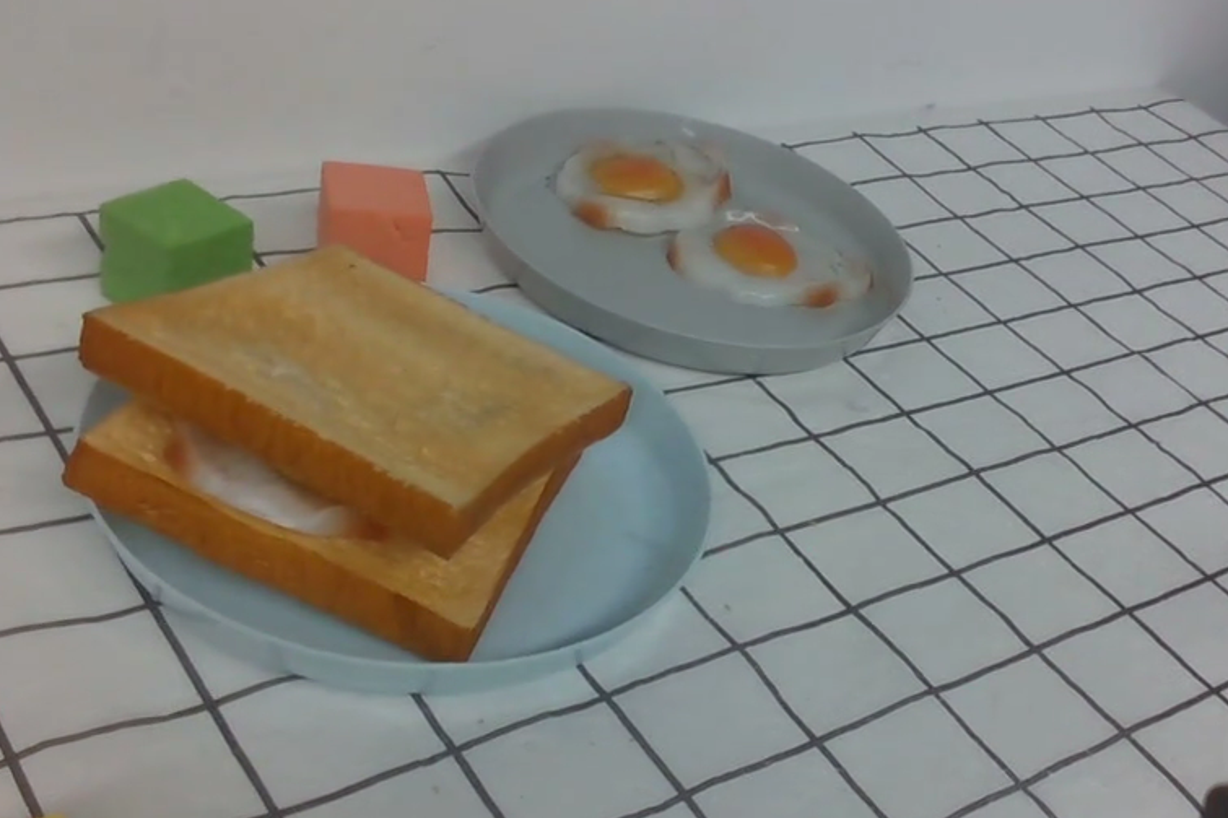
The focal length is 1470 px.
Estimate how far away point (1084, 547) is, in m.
0.582
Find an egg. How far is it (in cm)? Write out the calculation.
Position in the image: (646, 187)
Opposite edges: (555, 188), (729, 188)
Size in the image = 729 - 555 = 174 px
Actual size ≈ 8.0 cm
Depth = focal length · actual size / size in the image = 1470 · 8.0 / 174 = 67.6 cm
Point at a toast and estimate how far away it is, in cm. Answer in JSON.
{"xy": [394, 399], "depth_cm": 42.8}
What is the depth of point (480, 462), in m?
0.417
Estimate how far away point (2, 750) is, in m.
0.371
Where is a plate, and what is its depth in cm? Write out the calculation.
Position in the image: (589, 274)
Opposite edges: (474, 171), (895, 312)
Size in the image = √((895 - 474)² + (312 - 171)²) = 444 px
Actual size ≈ 18.8 cm
Depth = focal length · actual size / size in the image = 1470 · 18.8 / 444 = 62.2 cm
